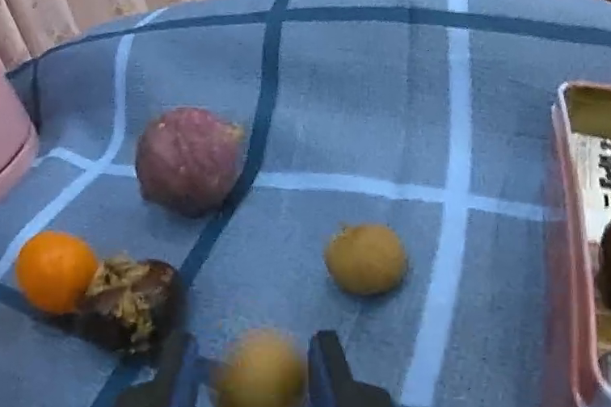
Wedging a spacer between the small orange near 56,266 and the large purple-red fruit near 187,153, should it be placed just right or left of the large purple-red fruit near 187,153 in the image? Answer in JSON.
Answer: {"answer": "left"}
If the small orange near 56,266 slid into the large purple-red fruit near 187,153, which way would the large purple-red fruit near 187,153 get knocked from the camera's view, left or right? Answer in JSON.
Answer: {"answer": "right"}
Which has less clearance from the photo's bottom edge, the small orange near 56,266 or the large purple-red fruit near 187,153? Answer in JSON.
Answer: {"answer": "the small orange"}
